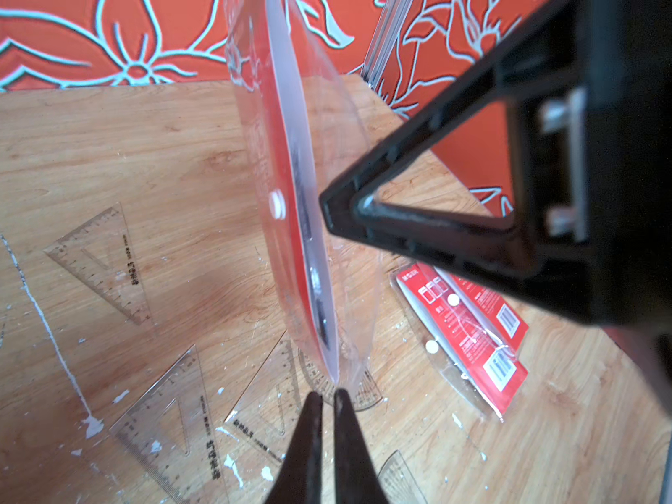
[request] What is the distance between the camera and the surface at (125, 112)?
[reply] 33.8 centimetres
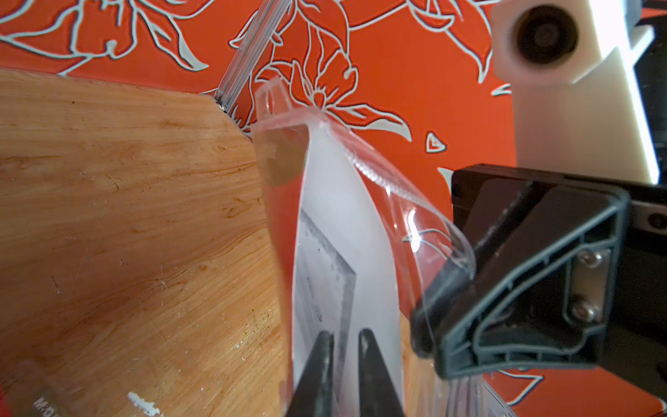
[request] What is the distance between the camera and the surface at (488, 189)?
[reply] 13.1 centimetres
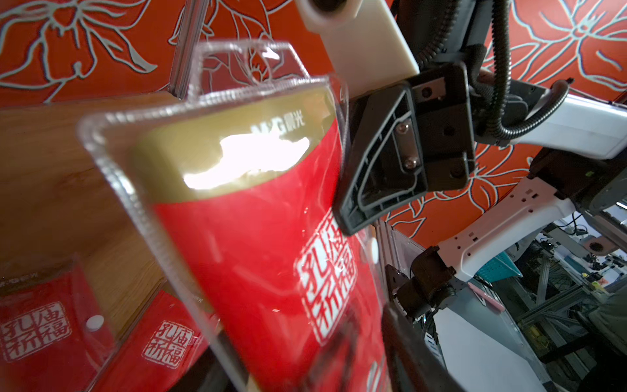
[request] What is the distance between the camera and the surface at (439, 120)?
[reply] 13.4 centimetres
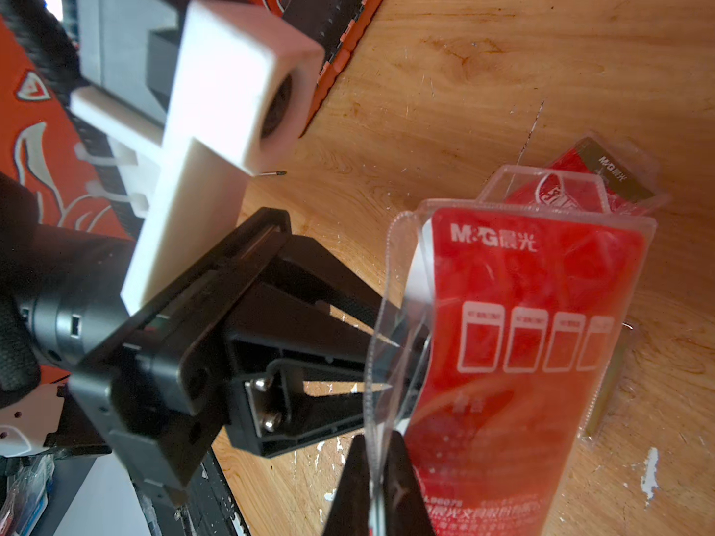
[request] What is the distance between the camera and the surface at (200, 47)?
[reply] 8.2 centimetres
